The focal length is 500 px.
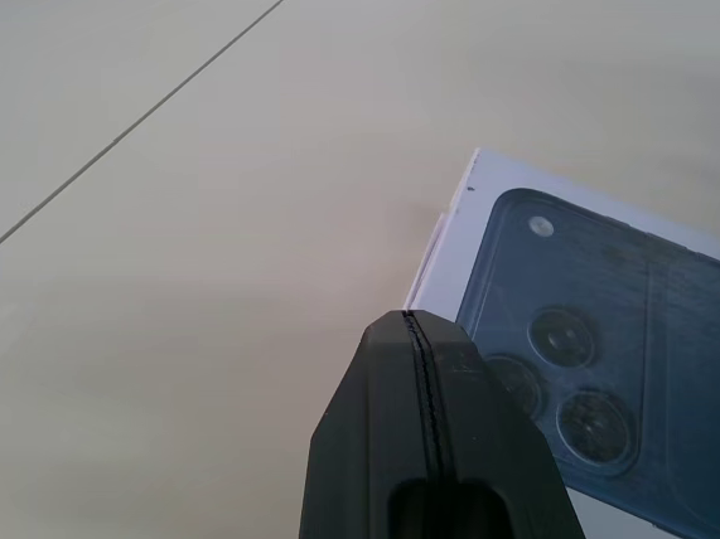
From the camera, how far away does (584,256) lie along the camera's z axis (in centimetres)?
12.2

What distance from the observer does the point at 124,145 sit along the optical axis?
202 millimetres

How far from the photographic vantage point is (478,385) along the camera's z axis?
0.224 ft

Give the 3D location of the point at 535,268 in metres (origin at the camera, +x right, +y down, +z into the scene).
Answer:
(0.042, 0.000, 0.118)

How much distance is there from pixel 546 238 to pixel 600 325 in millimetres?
25

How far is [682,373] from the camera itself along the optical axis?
4.30 inches

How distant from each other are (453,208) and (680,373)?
6.4 centimetres

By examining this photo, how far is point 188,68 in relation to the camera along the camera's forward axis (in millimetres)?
235

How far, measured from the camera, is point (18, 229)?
0.174 metres

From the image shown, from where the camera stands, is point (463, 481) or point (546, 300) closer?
point (463, 481)

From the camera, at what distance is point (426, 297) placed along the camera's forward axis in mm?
109

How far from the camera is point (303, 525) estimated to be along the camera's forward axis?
5.8 cm

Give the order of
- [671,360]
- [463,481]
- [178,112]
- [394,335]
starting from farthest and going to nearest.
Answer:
1. [178,112]
2. [671,360]
3. [394,335]
4. [463,481]

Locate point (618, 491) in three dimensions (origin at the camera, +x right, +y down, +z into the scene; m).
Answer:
(0.050, 0.043, 0.094)

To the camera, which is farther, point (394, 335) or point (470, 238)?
point (470, 238)

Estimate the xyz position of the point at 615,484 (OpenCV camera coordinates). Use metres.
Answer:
(0.050, 0.042, 0.095)

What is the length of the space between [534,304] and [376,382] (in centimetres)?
6.0

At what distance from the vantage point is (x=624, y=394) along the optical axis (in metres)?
0.105

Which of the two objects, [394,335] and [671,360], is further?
[671,360]

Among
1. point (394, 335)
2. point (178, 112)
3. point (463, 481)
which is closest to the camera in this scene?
point (463, 481)

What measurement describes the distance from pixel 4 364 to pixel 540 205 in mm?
157

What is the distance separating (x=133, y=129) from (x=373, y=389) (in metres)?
0.187

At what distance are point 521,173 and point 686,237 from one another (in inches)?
1.83
